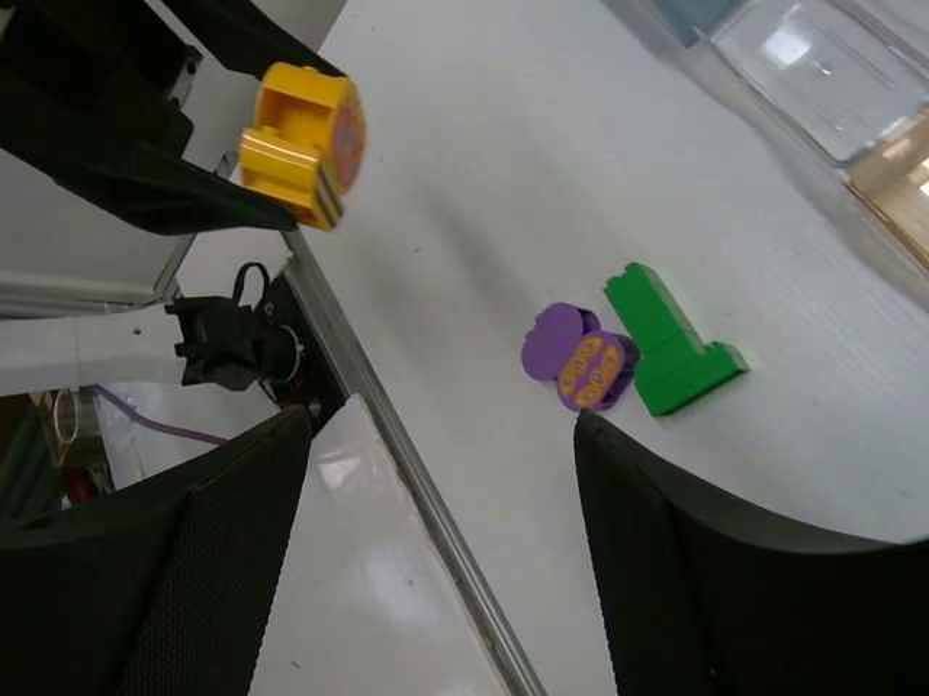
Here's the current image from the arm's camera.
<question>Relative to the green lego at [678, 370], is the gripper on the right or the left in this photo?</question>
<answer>left</answer>
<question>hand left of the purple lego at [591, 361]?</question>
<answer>yes</answer>
